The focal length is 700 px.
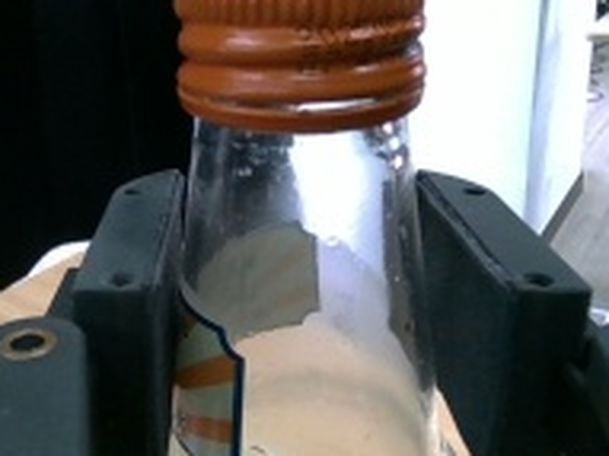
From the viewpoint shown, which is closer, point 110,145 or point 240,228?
point 240,228

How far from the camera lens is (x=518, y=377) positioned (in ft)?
0.262

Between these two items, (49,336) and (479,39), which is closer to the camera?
(49,336)

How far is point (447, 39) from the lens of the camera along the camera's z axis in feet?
5.830

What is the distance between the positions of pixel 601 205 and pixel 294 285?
8.292 ft

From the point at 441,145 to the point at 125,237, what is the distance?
6.150 ft

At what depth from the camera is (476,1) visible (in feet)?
5.601

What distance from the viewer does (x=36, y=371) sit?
6.4cm

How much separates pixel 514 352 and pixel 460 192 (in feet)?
0.088

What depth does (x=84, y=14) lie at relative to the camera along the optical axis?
1582mm

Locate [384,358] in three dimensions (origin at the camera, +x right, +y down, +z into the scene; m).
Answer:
(0.009, 0.015, 0.085)

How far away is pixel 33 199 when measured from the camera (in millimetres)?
1600

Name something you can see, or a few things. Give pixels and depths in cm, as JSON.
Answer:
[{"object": "torn label", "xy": [234, 358], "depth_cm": 8.2}]

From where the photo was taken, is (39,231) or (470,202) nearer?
(470,202)

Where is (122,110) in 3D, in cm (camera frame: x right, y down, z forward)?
(-46.5, -30.1, 172.0)

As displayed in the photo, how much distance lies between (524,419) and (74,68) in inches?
65.94

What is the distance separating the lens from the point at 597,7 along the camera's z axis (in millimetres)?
2182

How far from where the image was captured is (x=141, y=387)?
0.253 ft
